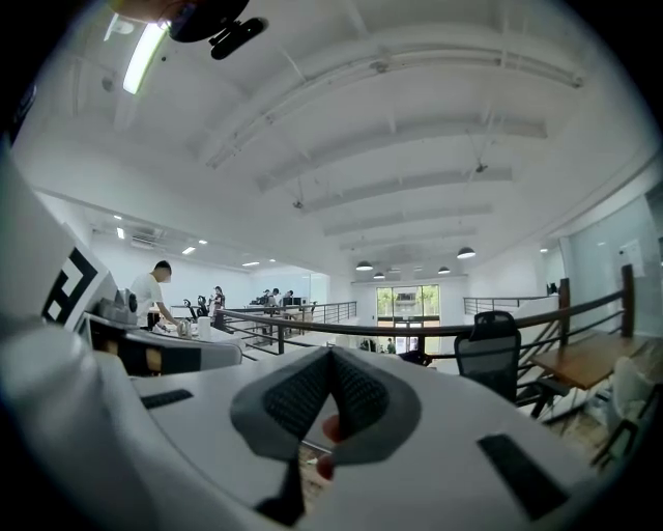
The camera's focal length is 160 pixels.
Measured from the camera, the point at (202,194) is 6.7 ft away.
Measured from the camera, the point at (218,242) is 7.8 ft away.
Measured from the camera, the point at (290,251) is 13.1 ft away.
Measured from the camera, the point at (386,273) is 23.4 ft away.
Measured from the camera, the point at (337,143) is 7.0 ft away.
Measured from the camera, the point at (460,272) is 19.5 ft away.
The real-world distance between the point at (218,242) and the point at (337,143) is approximately 8.7 ft.
Looking through the camera, the point at (461,313) is about 18.6 ft away.
